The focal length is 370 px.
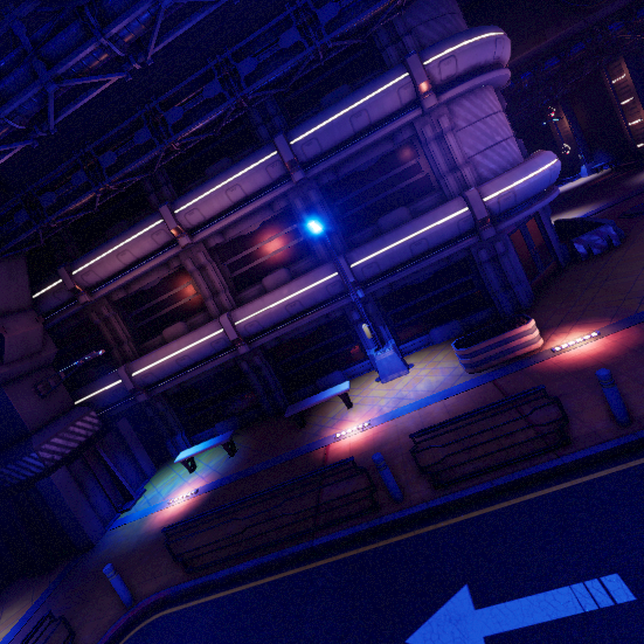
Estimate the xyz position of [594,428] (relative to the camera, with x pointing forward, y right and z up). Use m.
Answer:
(7.32, 5.03, -1.95)

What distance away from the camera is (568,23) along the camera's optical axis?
59.5 feet

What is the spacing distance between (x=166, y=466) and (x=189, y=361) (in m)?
5.00

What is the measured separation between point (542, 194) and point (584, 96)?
91.6ft

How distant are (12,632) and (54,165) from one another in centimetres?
1472

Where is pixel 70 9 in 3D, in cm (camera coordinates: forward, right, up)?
(621, -451, 559)

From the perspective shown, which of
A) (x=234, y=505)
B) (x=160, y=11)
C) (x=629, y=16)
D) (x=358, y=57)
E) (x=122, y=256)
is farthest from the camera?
(x=629, y=16)

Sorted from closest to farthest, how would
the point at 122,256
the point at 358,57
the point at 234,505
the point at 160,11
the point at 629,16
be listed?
the point at 160,11
the point at 234,505
the point at 358,57
the point at 122,256
the point at 629,16

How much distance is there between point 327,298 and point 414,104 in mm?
7179

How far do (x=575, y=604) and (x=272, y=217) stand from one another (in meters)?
13.1

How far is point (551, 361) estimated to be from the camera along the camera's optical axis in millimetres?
9990

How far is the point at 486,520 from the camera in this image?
6798 millimetres

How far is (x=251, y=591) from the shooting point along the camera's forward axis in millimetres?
7747

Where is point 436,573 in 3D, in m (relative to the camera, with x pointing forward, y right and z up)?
(6.33, 1.82, -4.02)

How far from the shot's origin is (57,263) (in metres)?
15.2

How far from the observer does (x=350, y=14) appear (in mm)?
9542

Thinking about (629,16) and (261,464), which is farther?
(629,16)

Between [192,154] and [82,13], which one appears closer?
[82,13]

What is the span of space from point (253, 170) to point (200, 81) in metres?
3.17

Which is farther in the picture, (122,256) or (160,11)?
(122,256)

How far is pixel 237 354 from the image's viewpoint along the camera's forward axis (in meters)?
14.9

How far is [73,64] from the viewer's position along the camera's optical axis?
6.22 meters

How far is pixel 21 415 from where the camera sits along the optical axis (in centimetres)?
1264
